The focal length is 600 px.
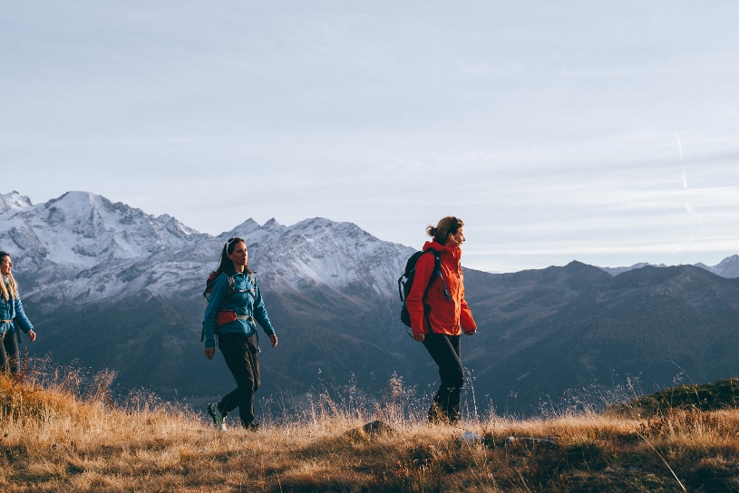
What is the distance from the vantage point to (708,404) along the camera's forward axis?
862cm

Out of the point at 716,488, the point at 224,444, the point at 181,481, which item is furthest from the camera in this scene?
the point at 224,444

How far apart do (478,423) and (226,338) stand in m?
3.57

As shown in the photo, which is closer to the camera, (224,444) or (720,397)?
(224,444)

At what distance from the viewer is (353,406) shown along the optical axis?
10.4m

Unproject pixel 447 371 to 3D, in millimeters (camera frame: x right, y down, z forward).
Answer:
(980, 1582, 7642)

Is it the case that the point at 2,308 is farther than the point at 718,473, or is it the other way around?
the point at 2,308

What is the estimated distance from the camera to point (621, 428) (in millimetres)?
5930

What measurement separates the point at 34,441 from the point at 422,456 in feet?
14.9

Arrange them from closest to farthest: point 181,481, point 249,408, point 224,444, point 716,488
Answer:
point 716,488 → point 181,481 → point 224,444 → point 249,408

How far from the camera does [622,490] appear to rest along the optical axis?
452 cm

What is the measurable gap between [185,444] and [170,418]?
2.86 metres

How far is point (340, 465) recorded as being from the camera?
590 centimetres

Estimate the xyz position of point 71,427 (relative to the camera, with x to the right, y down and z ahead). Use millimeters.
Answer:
(-3945, 2395, 7750)

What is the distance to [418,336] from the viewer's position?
7488mm

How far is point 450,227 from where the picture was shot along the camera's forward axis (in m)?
7.97

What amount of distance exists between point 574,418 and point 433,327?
2080 millimetres

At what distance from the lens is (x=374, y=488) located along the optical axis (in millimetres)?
5021

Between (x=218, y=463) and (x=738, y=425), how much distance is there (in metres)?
5.19

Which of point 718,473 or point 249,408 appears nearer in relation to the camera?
point 718,473

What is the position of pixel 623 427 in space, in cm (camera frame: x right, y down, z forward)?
(248, 178, 599)

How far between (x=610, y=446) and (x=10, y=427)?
22.3ft

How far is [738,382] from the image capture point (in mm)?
9454
